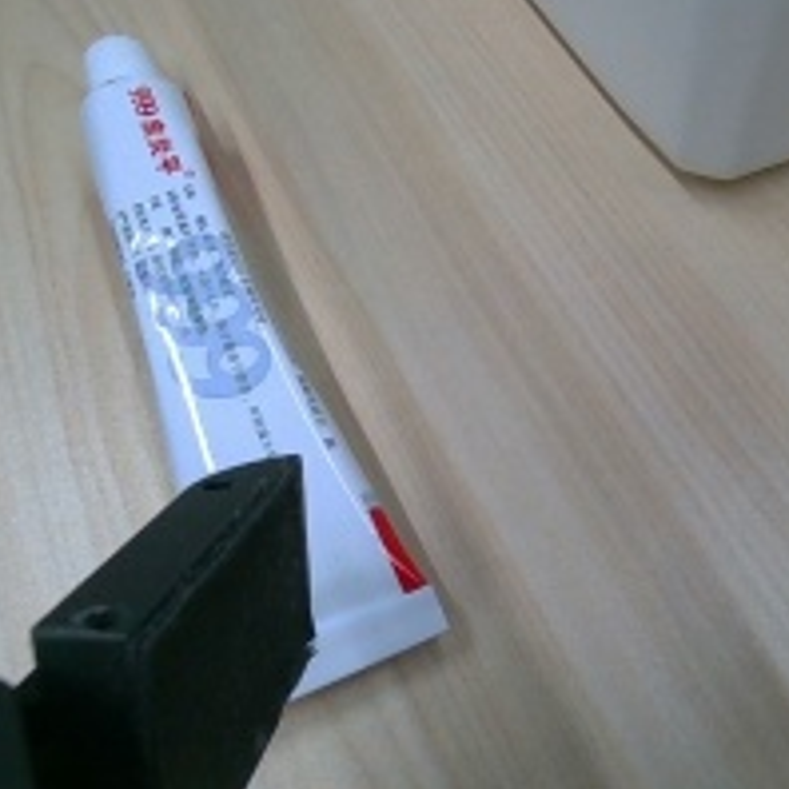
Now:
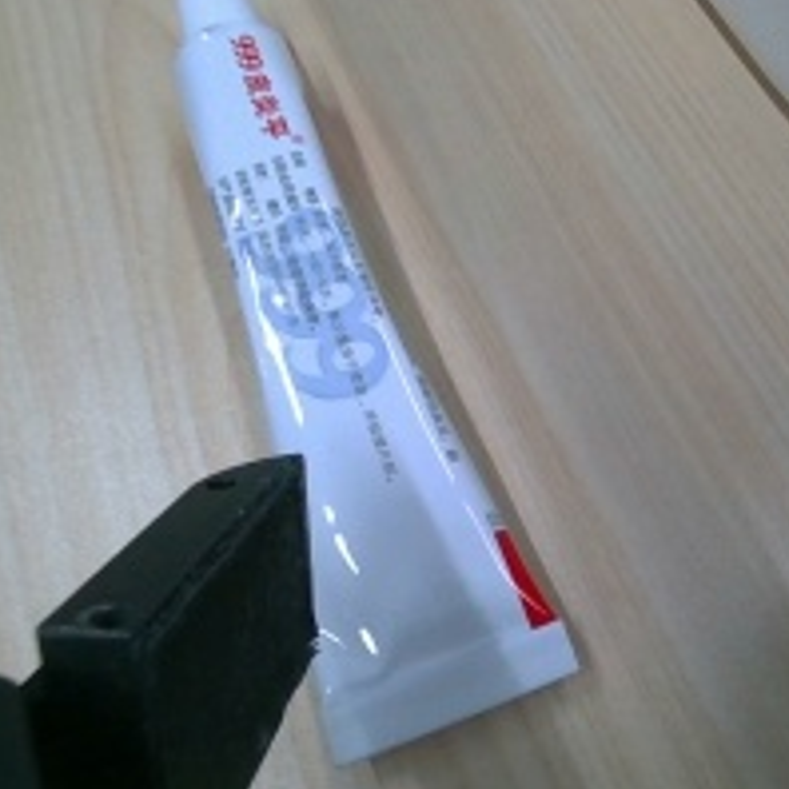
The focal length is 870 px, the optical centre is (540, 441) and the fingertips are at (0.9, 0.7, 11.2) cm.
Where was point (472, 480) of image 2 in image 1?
[348, 463]
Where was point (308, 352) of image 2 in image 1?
[198, 358]
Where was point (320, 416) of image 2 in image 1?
[209, 413]
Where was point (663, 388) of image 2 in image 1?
[529, 380]
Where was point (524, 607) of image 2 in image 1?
[396, 574]
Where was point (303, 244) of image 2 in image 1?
[193, 264]
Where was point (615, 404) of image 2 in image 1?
[486, 395]
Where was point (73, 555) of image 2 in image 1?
out of view
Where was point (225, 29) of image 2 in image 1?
[125, 82]
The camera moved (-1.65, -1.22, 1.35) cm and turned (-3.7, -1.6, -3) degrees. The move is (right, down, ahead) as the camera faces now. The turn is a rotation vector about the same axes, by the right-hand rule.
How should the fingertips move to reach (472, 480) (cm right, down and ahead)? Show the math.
In image 1: (348, 463)
Lens distortion: small
Without the rotation = (348, 463) rotated by (3.7, 1.6, 3) degrees = (374, 397)
Shift in x = 374 − 472 = -98 px
Pixels from centre = 374 − 540 = -166 px
Depth = (focal length × move right − pixels from centre × move ahead) ÷ shift = (870 × (-1.65) − (-166) × 1.35) ÷ (-98) = (-1435.5 − (-224.1)) ÷ (-98) = -1211.4 ÷ (-98) = 12.4 cm
Right of the camera = (x − centre x) × depth ÷ focal length = (472 − 540) × 12.4 ÷ 870 = -1.0 cm
Down from the camera = (y − centre y) × depth ÷ focal length = (480 − 441) × 12.4 ÷ 870 = 0.6 cm
Offset = (right, down, depth) − fingertips = (-1.0, 0.6, 12.4) − (0.9, 0.7, 11.2) = (-1.9, -0.1, 1.2) cm
Is that point where the fingertips would close? maybe
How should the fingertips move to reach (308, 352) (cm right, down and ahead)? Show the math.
In image 1: (198, 358)
Lens distortion: small
Without the rotation = (198, 358) rotated by (3.7, 1.6, 3) degrees = (229, 285)
Shift in x = 229 − 308 = -79 px
Pixels from centre = 229 − 540 = -311 px
Depth = (focal length × move right − pixels from centre × move ahead) ÷ shift = (870 × (-1.65) − (-311) × 1.35) ÷ (-79) = (-1435.5 − (-419.85)) ÷ (-79) = -1015.65 ÷ (-79) = 12.9 cm
Right of the camera = (x − centre x) × depth ÷ focal length = (308 − 540) × 12.9 ÷ 870 = -3.4 cm
Down from the camera = (y − centre y) × depth ÷ focal length = (352 − 441) × 12.9 ÷ 870 = -1.3 cm
Offset = (right, down, depth) − fingertips = (-3.4, -1.3, 12.9) − (0.9, 0.7, 11.2) = (-4.3, -2.0, 1.7) cm
Is that point where the fingertips would close? no
